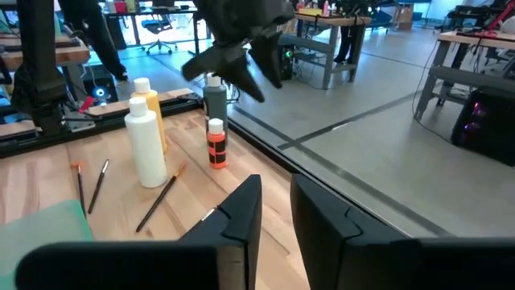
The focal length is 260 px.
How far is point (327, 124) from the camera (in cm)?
258.0
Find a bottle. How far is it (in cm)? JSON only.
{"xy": [142, 126], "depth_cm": 41.4}
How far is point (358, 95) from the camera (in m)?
3.240
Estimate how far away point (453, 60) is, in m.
2.698
